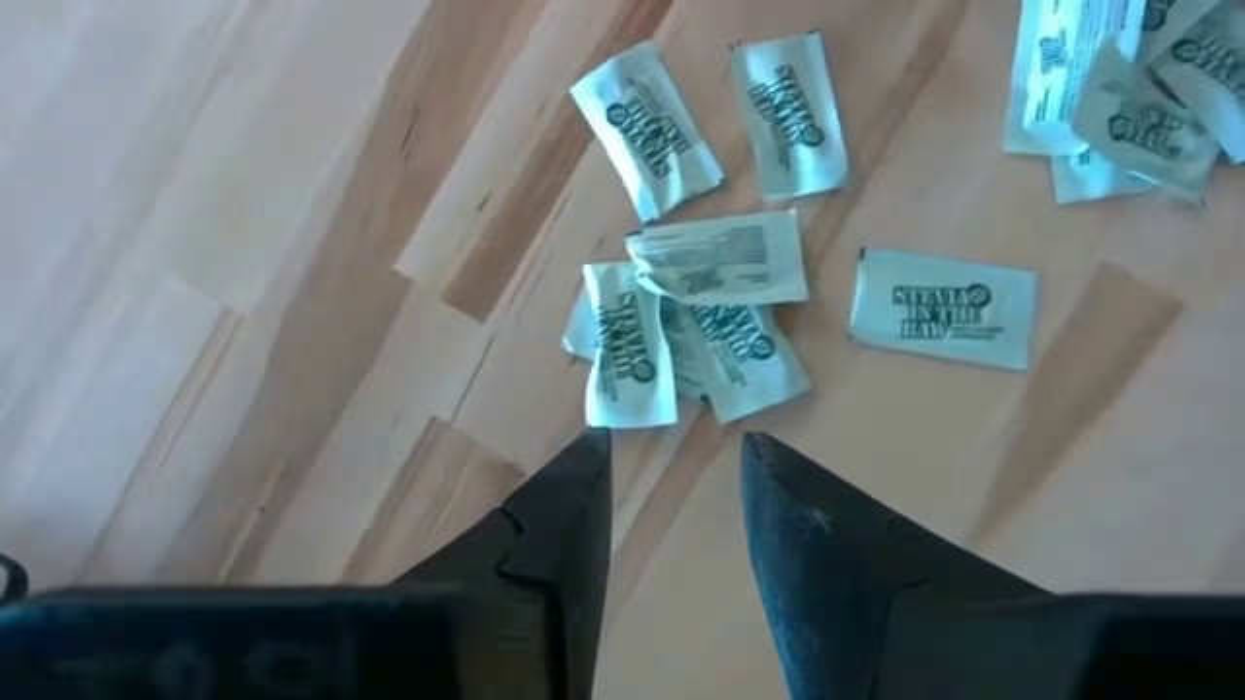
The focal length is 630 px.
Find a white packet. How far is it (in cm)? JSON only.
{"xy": [629, 100], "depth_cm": 24.0}
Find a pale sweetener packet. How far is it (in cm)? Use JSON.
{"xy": [940, 308], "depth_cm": 22.5}
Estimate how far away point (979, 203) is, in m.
0.226
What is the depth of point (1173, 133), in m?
0.214
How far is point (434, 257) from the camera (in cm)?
24.8
